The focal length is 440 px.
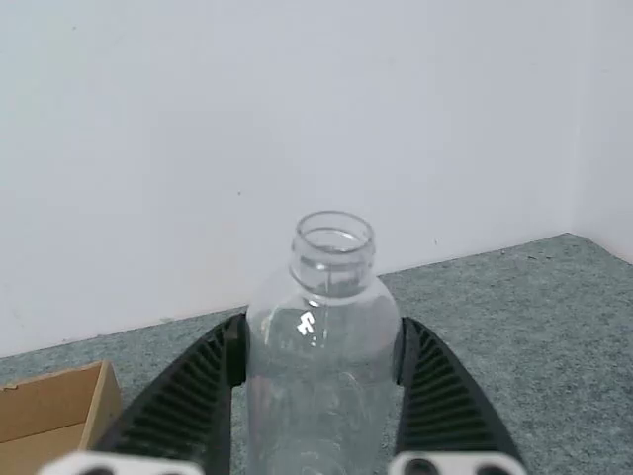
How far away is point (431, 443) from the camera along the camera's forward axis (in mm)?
83

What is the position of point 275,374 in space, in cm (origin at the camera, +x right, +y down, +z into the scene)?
(-1.3, 3.6, 11.7)

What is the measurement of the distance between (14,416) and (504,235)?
1.904 ft

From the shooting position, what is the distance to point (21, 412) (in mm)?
348

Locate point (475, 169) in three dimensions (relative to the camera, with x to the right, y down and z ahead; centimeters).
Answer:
(19.1, -8.8, 57.4)

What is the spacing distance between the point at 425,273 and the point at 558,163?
24.0 centimetres

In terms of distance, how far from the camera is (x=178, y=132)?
45.6cm

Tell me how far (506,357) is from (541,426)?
0.274 ft

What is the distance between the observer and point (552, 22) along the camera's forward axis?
54.0 centimetres

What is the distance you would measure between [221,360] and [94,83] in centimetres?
40.8

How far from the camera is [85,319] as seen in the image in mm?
486

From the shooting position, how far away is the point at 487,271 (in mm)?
572

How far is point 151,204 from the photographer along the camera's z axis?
0.47 metres

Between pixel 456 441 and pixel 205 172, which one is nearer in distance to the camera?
pixel 456 441

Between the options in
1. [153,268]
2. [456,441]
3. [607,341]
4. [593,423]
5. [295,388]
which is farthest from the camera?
[153,268]

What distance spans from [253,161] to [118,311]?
8.76 inches

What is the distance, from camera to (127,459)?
73mm

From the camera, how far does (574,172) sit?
61.9cm

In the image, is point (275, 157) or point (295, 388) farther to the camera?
point (275, 157)

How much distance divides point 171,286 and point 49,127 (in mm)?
198

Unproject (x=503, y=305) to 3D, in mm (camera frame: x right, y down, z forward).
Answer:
(197, 74, 496)

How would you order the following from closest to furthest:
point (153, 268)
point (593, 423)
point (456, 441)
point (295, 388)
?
point (456, 441) → point (295, 388) → point (593, 423) → point (153, 268)

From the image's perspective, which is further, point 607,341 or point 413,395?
point 607,341
